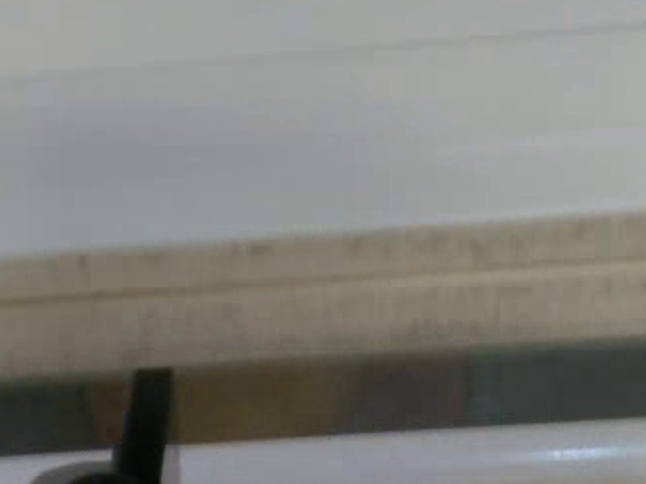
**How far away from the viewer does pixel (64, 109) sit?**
29.3 cm or so.

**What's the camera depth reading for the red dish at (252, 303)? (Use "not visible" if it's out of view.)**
not visible

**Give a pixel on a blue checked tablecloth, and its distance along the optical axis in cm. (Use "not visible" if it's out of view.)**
not visible

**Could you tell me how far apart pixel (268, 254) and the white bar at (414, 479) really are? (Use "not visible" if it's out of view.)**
The distance is about 5.9 cm.

